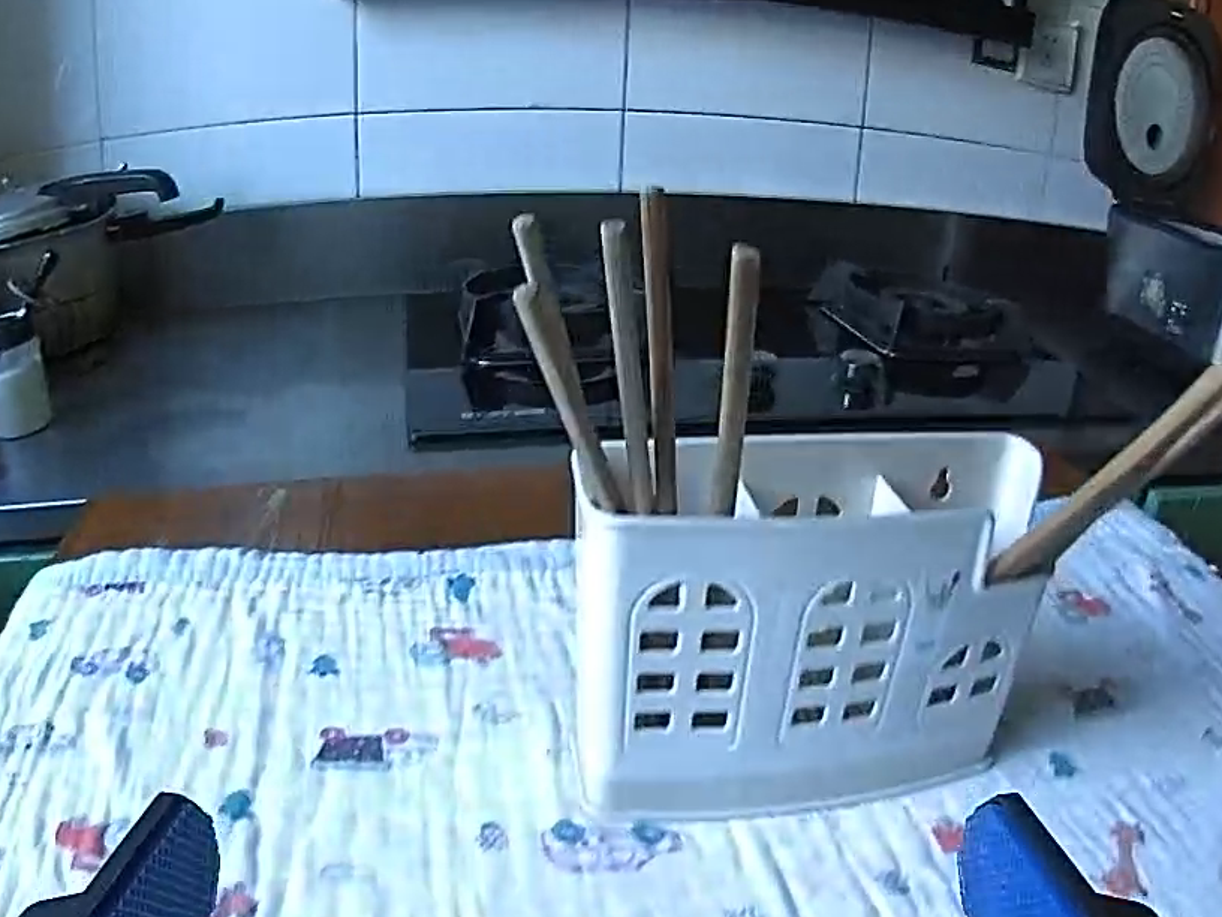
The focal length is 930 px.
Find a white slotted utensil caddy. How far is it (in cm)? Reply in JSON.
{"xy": [816, 646], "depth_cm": 33.8}
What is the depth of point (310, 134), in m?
1.020
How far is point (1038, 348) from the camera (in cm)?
102.6
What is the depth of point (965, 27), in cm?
100.9
